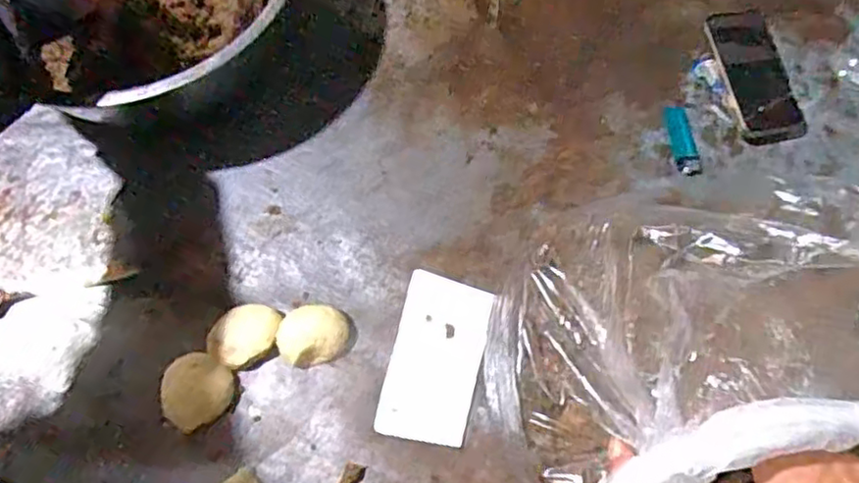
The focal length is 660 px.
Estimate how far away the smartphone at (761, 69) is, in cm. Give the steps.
Edges: (727, 12), (779, 142)
Real size across the view ≈ 15.6 cm
Size in pixels = √((779 − 727)² + (142 − 12)²) = 140 px
Distance from the camera = focal length × real size ÷ size in pixels = 660 × 15.6 ÷ 140 = 73.5 cm
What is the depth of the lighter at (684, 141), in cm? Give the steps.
Edges: (671, 106), (691, 175)
Real size across the view ≈ 7.9 cm
Size in pixels = √((691 − 671)² + (175 − 106)²) = 72 px
Distance from the camera = focal length × real size ÷ size in pixels = 660 × 7.9 ÷ 72 = 72.4 cm
